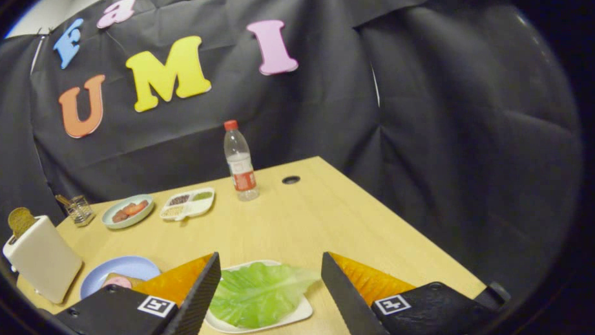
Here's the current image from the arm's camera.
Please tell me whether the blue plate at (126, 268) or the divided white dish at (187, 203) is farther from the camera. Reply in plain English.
The farther one is the divided white dish.
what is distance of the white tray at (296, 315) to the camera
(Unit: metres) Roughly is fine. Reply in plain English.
0.18 m.
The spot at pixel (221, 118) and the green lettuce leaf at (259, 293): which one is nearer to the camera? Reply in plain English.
It's the green lettuce leaf at (259, 293).
